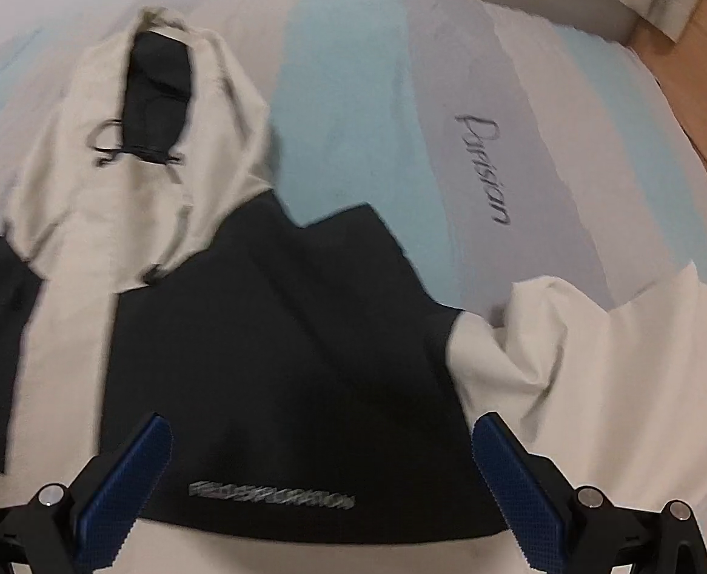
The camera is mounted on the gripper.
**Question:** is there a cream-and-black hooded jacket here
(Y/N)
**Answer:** Y

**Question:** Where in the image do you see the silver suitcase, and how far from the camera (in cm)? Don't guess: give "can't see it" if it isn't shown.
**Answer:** can't see it

